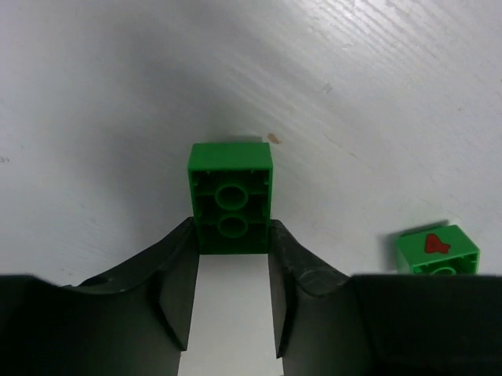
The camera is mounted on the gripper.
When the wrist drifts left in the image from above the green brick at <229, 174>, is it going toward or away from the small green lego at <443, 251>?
Away from

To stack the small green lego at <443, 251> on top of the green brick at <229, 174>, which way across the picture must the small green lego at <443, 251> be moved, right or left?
Left

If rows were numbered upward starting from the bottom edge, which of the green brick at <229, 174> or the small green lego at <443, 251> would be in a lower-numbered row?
The small green lego

